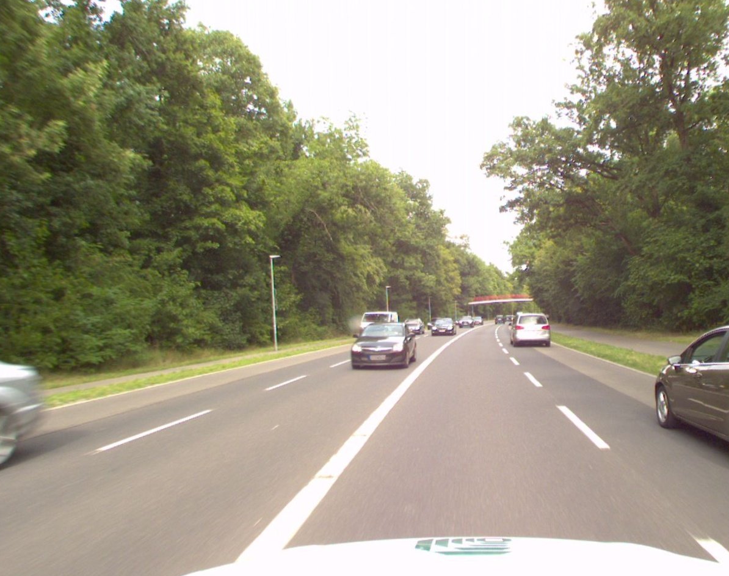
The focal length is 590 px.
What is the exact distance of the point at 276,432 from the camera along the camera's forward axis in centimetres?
835

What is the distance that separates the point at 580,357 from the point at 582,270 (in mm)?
25255

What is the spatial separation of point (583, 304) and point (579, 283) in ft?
33.6

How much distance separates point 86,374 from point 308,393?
5.02 metres

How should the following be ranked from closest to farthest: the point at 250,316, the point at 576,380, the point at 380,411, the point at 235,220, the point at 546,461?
the point at 546,461, the point at 380,411, the point at 576,380, the point at 235,220, the point at 250,316

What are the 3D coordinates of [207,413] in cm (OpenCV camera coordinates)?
(-254, 211, 1041)

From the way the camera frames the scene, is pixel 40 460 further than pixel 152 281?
No

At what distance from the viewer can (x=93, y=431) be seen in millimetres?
9037

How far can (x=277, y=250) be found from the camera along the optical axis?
146ft

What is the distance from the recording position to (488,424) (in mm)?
8208

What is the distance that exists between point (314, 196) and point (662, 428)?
34.8 metres

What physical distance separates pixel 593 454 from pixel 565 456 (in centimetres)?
31

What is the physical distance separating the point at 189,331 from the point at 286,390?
18.0 meters

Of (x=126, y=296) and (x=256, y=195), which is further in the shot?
(x=256, y=195)

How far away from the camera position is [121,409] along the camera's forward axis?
36.7 feet

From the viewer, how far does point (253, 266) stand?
35.7 meters

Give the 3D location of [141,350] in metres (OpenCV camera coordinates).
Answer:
(-8.32, 2.44, 24.29)

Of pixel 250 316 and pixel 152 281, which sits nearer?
pixel 152 281

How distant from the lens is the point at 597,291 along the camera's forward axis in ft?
144

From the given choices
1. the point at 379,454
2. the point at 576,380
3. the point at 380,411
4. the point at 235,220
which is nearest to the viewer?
the point at 379,454

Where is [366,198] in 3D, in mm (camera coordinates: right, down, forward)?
(406, -6067, 41554)

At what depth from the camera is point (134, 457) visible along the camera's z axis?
7.25 metres

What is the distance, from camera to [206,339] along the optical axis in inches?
1224
